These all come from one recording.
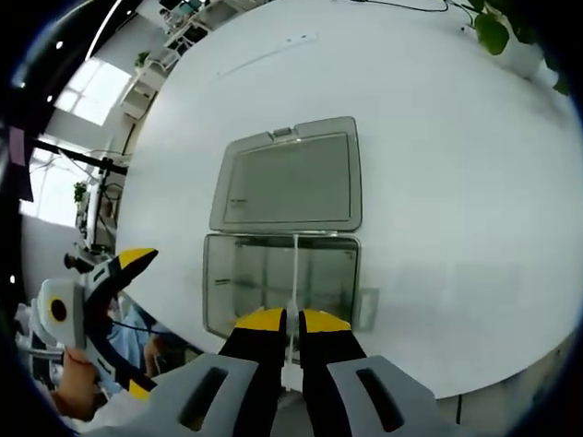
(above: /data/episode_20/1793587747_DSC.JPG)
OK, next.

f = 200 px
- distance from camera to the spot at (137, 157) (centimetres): 50.9
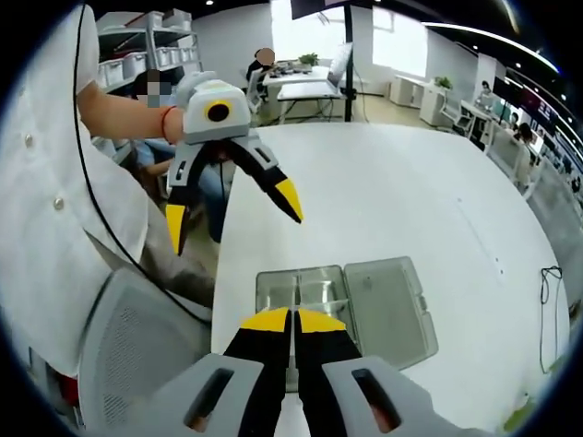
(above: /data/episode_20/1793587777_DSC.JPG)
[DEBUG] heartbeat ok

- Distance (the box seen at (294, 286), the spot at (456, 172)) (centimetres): 64.0
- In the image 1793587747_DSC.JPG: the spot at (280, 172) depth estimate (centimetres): 20.3
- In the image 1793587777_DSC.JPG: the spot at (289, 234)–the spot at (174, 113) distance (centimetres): 27.9
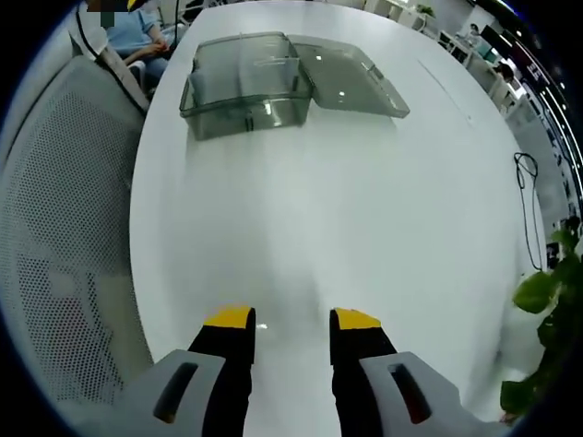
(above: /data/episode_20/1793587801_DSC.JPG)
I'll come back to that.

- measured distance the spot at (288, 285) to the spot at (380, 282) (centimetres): 8.1
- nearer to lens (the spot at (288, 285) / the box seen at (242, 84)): spot at (288, 285)
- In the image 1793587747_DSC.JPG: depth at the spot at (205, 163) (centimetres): 29.8
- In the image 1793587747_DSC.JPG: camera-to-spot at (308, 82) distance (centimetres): 23.9
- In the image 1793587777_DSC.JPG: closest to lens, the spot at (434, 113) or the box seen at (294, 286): box seen at (294, 286)
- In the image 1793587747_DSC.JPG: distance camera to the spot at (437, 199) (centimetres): 15.0
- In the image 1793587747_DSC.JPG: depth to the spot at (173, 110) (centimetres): 44.0
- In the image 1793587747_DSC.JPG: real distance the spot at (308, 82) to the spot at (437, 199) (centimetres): 23.4
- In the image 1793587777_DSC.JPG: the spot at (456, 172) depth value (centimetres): 47.2
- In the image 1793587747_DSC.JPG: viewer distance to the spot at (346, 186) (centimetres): 16.6
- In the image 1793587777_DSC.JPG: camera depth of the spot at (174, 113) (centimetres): 21.1
